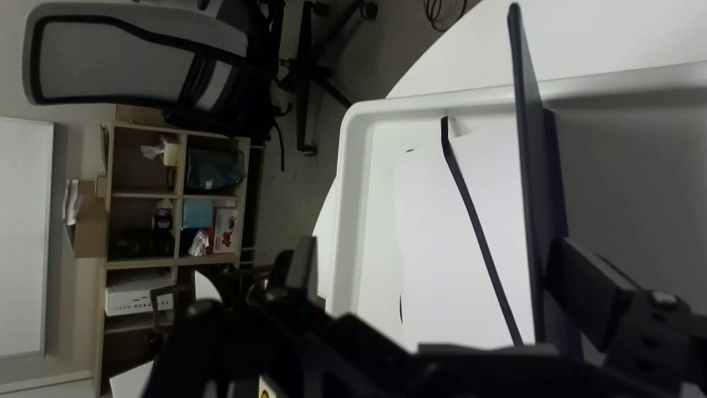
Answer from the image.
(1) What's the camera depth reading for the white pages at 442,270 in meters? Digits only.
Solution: 0.35
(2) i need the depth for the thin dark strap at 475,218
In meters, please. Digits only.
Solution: 0.32
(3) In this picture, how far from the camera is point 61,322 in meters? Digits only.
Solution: 2.67
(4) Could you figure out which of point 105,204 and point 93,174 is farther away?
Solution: point 93,174
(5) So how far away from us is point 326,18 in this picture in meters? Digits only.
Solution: 2.06
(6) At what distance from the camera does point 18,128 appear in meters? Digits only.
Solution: 2.50
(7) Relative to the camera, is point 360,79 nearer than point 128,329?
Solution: yes
